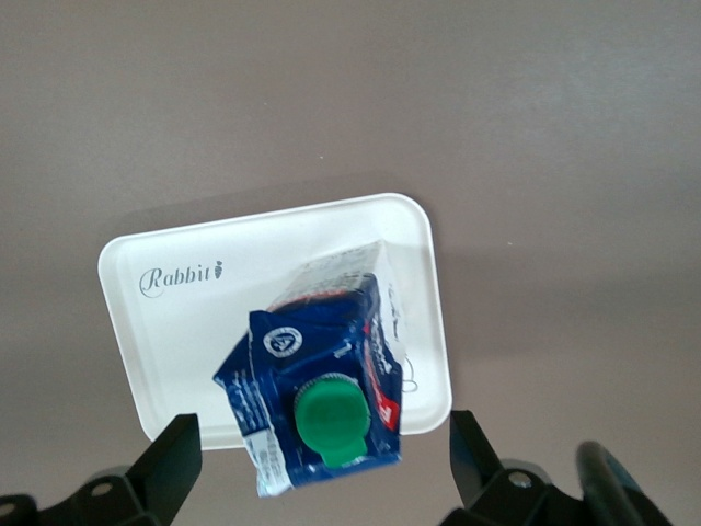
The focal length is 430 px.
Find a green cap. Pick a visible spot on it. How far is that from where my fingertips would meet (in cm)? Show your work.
Where the fingertips would meet: at (325, 419), depth ≈ 16.4 cm
Green cap: at (330, 421), depth ≈ 17.6 cm
Forward = object depth - fingertip depth = 17.6 - 16.4 = 1.2 cm
Right of the fingertips ≈ 0.1 cm
Down from the fingertips ≈ 0.5 cm
Distance = sqrt(forward^2 + right^2 + down^2) = sqrt(1.2^2 + 0.1^2 + 0.5^2) = 1.3 cm
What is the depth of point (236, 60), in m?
0.349
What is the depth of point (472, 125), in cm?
33.9
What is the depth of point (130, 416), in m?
0.431
